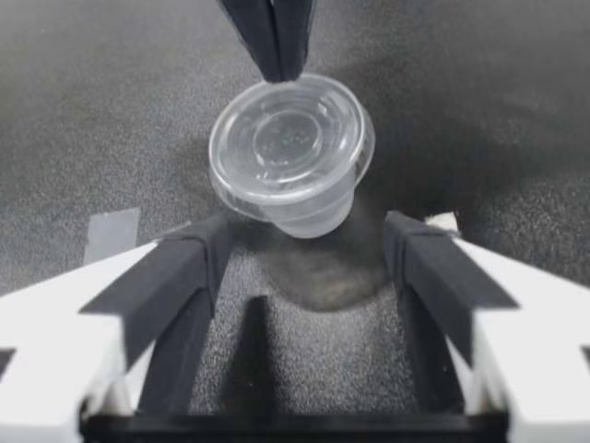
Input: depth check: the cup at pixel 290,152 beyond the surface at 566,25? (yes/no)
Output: no
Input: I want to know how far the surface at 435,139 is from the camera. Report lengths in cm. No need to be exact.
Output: 18 centimeters
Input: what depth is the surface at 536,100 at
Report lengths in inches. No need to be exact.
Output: 7 inches
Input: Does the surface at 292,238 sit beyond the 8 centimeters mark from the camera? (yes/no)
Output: yes
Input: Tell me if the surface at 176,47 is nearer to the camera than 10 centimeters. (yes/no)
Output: no
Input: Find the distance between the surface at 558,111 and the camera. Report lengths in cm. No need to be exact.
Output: 17 centimeters
